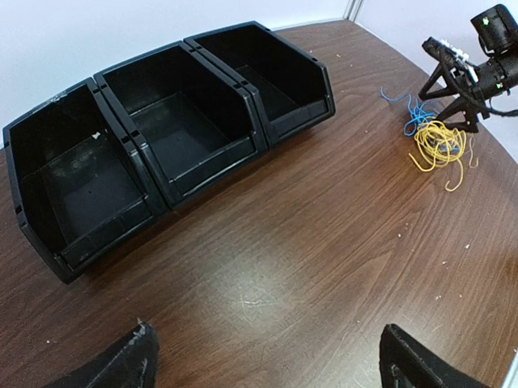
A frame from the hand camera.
Compared with the fingertips, the black three-section bin at (135, 129) sits off to the side by five inches to the left.
The approach depth from the fingertips to the black three-section bin at (135, 129) is about six inches.
